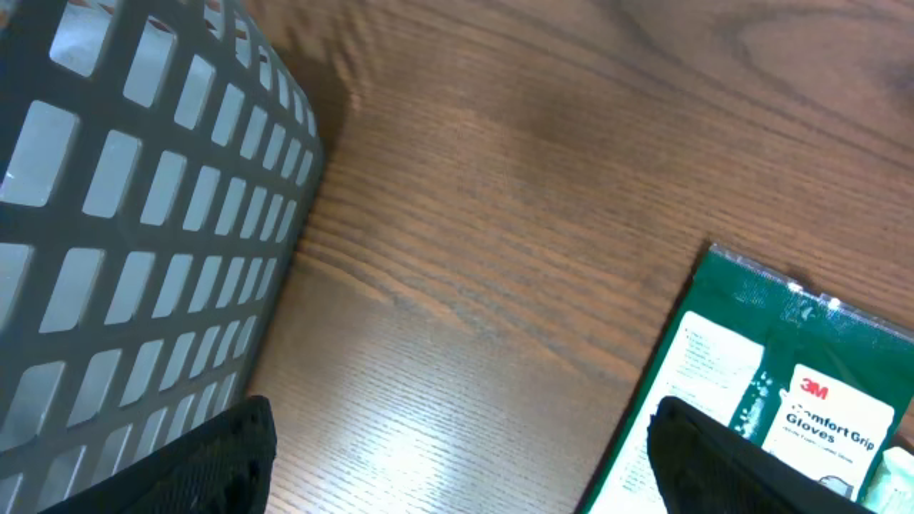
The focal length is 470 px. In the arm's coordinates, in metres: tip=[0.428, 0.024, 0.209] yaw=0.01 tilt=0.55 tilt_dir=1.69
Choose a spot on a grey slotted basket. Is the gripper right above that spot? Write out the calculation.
Grey slotted basket: at (163, 154)
Spot straight below the gripper: (481, 336)
Offset right in the image ≈ -0.103 m
Offset up in the image ≈ 0.073 m
Image right, in the arm's axes = (cos(yaw), sin(yaw)) = (cos(0.01), sin(0.01)) = (1.000, 0.010)
Image up, in the arm's axes = (-sin(yaw), cos(yaw)) = (-0.010, 1.000)
Move = offset right · image right + offset up · image up = -0.103 · (1.000, 0.010) + 0.073 · (-0.010, 1.000) = (-0.104, 0.072) m
New position = tip + move = (0.428, 0.024) + (-0.104, 0.072) = (0.324, 0.096) m
Length of the move = √((-0.104)² + 0.072²) = 0.126 m
Lined up (within 0.02 m)? 0.126 ≥ 0.02, so no
